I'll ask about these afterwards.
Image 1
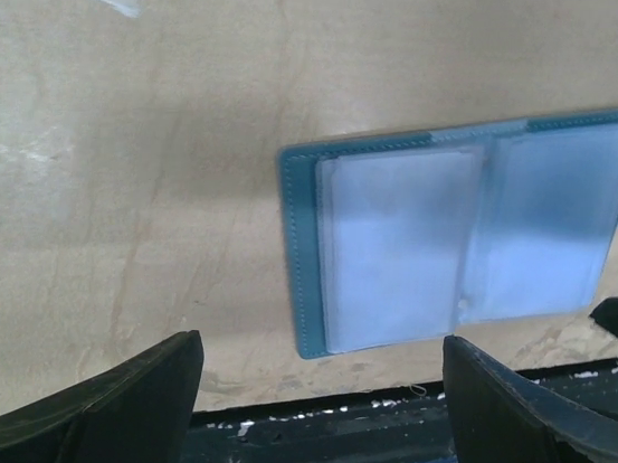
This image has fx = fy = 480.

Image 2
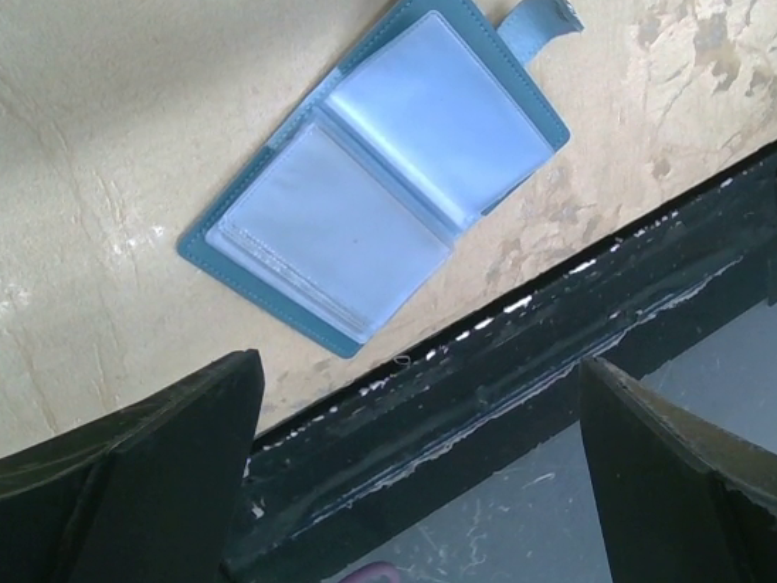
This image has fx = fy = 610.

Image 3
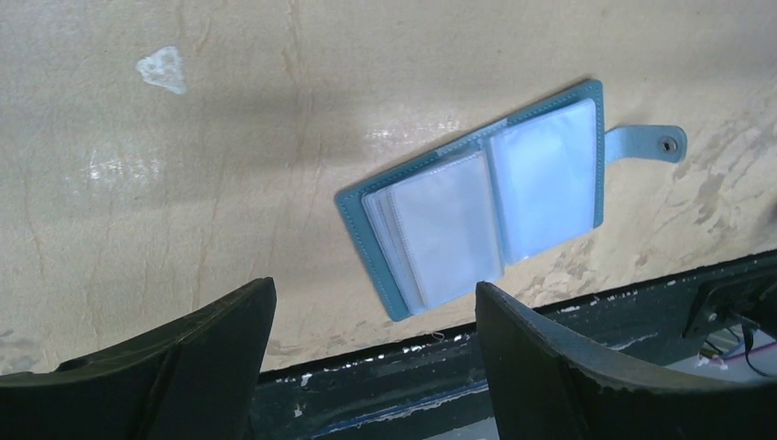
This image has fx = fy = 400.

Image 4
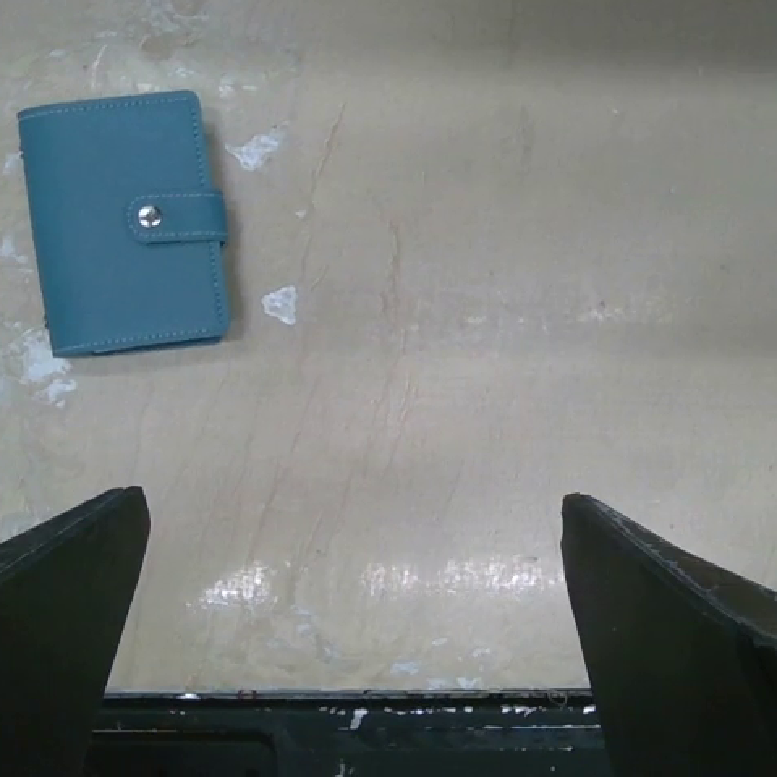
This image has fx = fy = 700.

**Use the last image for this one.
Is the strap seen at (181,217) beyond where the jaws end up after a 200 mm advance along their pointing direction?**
No.

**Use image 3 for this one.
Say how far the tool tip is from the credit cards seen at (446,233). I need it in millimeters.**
86

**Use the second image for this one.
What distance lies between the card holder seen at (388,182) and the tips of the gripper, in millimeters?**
137

